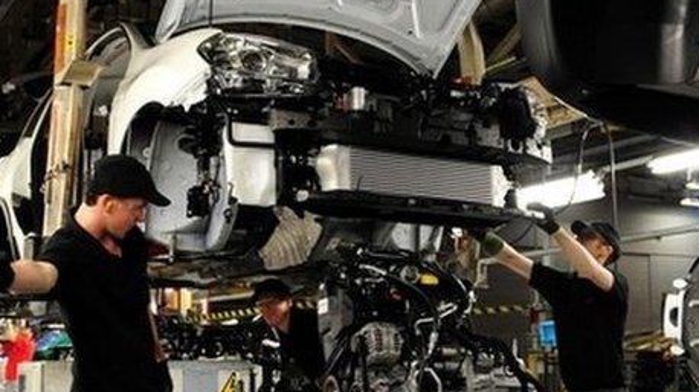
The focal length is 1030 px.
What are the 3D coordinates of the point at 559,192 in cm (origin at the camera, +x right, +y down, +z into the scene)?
(171, -2, 839)

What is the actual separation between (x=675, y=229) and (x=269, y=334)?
29.6ft

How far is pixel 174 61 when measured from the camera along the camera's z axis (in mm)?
4345

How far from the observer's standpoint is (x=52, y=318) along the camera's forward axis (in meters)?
6.02

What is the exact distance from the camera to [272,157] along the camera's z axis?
3.88 meters

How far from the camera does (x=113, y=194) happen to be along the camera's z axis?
3.55 m

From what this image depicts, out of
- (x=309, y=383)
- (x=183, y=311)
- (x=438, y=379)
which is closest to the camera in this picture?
(x=438, y=379)

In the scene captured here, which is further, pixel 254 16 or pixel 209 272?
pixel 209 272

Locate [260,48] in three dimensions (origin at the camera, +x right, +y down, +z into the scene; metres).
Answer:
(-0.33, -0.55, 3.91)

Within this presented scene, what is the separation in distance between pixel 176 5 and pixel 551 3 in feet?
7.30

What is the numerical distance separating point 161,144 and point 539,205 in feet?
5.61

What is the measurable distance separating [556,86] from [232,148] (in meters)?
1.77

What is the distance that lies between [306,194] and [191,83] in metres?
0.71

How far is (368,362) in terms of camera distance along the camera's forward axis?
3.78 meters

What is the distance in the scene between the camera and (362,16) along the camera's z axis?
4.38 meters

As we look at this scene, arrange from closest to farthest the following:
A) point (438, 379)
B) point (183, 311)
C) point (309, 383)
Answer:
1. point (438, 379)
2. point (309, 383)
3. point (183, 311)

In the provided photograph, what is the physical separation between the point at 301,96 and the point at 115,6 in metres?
4.40

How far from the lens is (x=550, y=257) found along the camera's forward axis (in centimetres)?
1227

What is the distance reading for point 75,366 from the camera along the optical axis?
11.9 ft

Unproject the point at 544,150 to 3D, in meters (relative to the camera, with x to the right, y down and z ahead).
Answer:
(0.79, -0.18, 4.20)

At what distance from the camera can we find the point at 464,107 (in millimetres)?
4126

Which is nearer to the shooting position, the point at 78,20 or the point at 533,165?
the point at 533,165

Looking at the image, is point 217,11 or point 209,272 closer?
point 217,11
